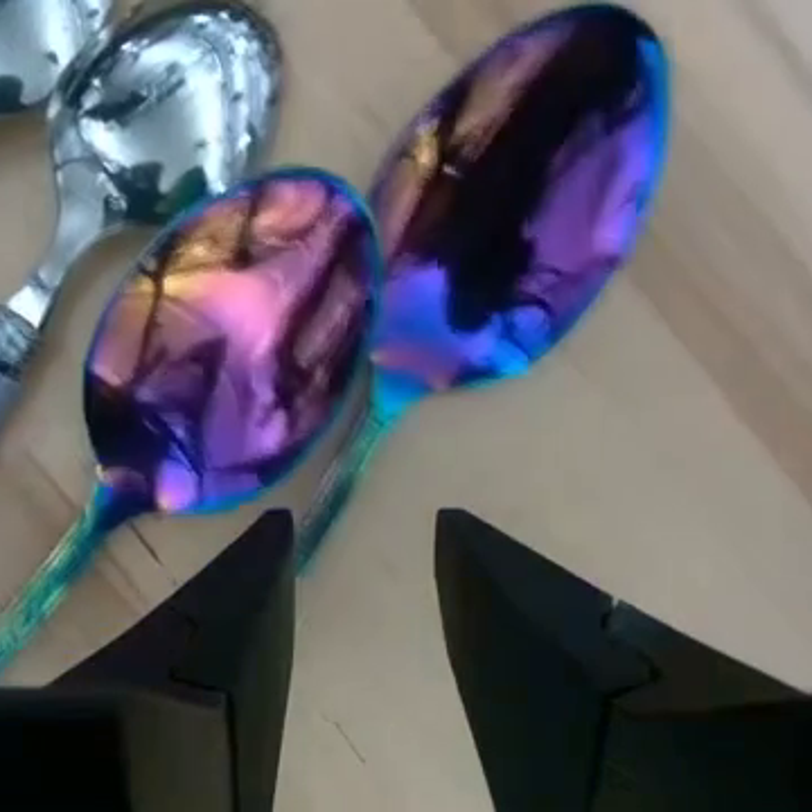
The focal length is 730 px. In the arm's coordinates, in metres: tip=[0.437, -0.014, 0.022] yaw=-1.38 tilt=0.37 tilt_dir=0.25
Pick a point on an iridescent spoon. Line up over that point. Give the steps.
Iridescent spoon: pixel (524, 165)
Spot straight below the gripper: (365, 512)
Offset right in the picture ≈ 0.023 m
Offset up in the picture ≈ 0.058 m
Picture right, in the arm's axes = (cos(yaw), sin(yaw)) = (cos(-1.38), sin(-1.38)) = (0.190, -0.982)
Picture up, in the arm's axes = (-sin(yaw), cos(yaw)) = (0.982, 0.190)
Move = offset right * picture right + offset up * picture up = 0.023 * (0.190, -0.982) + 0.058 * (0.982, 0.190) = (0.061, -0.012) m
Target = tip + move = (0.437, -0.014) + (0.061, -0.012) = (0.498, -0.026) m
Distance to move = sqrt(0.061^2 + (-0.012)^2) = 0.062 m
Lined up before moving (within 0.02 m)? 0.062 >= 0.02, so no
